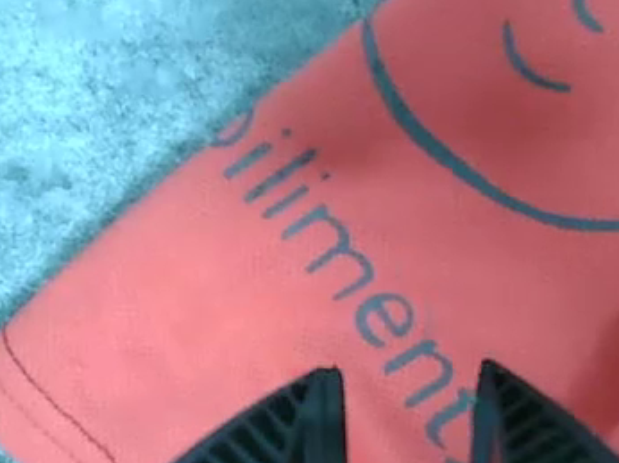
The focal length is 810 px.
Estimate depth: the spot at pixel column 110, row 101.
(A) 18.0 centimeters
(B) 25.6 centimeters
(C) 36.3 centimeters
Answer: A
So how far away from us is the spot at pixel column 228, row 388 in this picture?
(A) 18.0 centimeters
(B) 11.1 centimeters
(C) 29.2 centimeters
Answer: A
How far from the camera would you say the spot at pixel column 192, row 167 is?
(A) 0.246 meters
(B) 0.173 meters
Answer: B
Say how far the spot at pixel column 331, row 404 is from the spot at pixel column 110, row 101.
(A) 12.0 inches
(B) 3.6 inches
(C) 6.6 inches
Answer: B
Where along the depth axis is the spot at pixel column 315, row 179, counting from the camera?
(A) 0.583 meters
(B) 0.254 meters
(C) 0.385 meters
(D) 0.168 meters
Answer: D
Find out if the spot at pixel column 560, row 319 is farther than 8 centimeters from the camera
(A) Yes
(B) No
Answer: A
